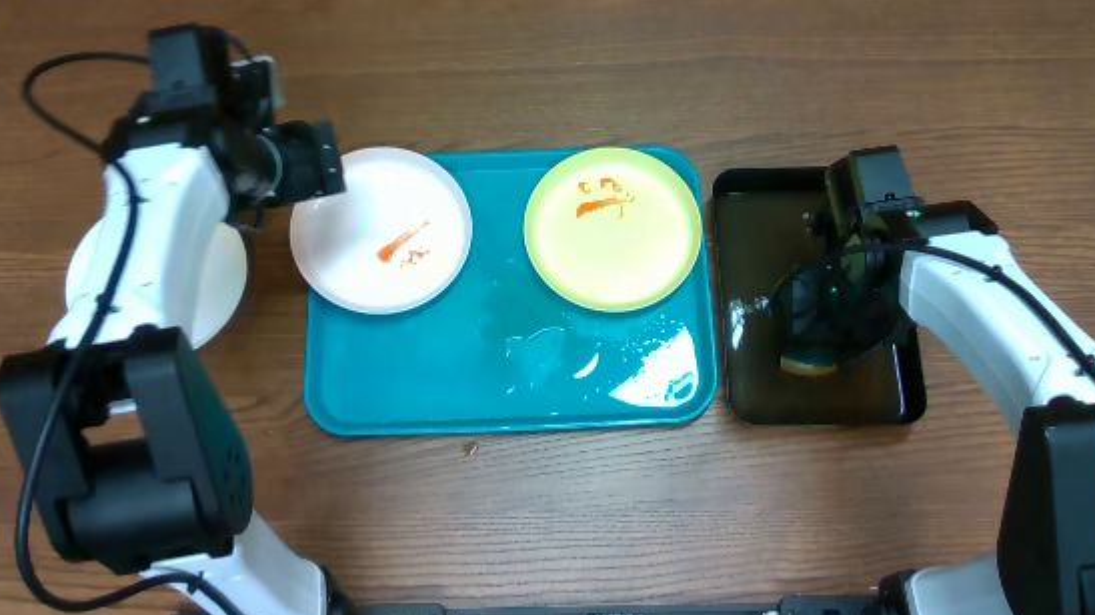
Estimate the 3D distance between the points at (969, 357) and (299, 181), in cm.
54.2
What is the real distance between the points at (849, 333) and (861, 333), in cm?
1.0
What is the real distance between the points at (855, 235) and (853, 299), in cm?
9.6
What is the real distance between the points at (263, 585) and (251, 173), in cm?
31.4
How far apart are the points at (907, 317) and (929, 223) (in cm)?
19.8
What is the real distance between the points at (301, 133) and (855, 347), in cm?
52.0
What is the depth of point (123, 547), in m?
0.48
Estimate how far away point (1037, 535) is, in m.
0.45
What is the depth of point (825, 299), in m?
0.78
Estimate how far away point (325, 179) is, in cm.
81.0
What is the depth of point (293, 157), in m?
0.79
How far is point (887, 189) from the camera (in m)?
0.70
